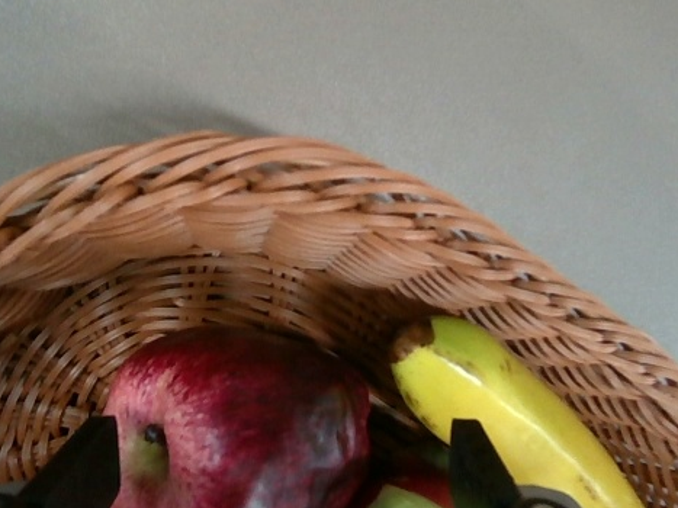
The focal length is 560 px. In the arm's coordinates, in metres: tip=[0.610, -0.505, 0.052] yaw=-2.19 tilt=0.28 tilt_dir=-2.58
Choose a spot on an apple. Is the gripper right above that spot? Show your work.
Apple: at (240, 450)
Where the gripper would land: (284, 451)
Offset right in the picture ≈ -0.014 m
Offset up in the picture ≈ 0.015 m
Picture right, in the arm's axes = (cos(yaw), sin(yaw)) = (cos(-2.19), sin(-2.19)) = (-0.580, -0.814)
Picture up, in the arm's axes = (-sin(yaw), cos(yaw)) = (0.814, -0.580)
Move = offset right * picture right + offset up * picture up = -0.014 * (-0.580, -0.814) + 0.015 * (0.814, -0.580) = (0.020, 0.003) m
New position = tip + move = (0.610, -0.505) + (0.020, 0.003) = (0.630, -0.502) m
Length of the move = sqrt(0.020^2 + 0.003^2) = 0.02022 m
Lined up (within 0.02 m)? 0.02022 >= 0.02, so no
